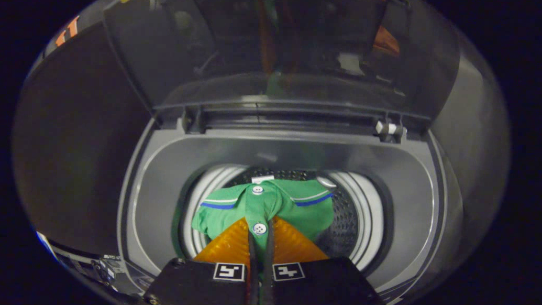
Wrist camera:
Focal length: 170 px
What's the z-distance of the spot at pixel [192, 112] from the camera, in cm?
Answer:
18.3 centimeters.
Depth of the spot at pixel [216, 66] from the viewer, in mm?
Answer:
Depth: 146 millimeters.
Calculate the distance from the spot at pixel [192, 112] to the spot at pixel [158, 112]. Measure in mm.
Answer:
62 millimeters
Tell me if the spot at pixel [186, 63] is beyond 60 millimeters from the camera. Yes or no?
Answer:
Yes
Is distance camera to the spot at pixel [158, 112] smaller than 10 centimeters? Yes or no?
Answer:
No
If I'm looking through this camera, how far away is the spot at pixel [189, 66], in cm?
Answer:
14.4 centimeters.
